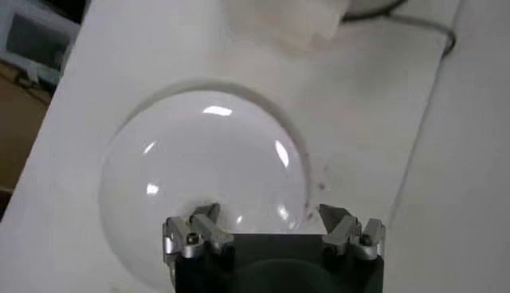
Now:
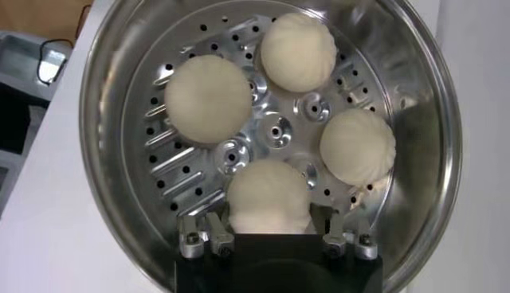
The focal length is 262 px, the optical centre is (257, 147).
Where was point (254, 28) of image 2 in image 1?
out of view
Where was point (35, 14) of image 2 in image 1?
out of view
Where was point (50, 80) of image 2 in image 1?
out of view
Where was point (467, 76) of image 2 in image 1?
out of view
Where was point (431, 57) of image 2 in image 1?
out of view
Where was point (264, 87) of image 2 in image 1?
out of view
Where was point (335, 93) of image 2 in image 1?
out of view
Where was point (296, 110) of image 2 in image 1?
out of view
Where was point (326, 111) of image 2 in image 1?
out of view
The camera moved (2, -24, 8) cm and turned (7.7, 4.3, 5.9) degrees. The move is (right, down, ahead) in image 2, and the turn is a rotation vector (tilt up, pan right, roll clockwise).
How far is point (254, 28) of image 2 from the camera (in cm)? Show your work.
In image 1: out of view, so can't triangulate
Estimated depth ≈ 27.3 cm
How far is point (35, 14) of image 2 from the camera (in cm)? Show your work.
In image 1: out of view, so can't triangulate
Estimated depth ≈ 105.6 cm
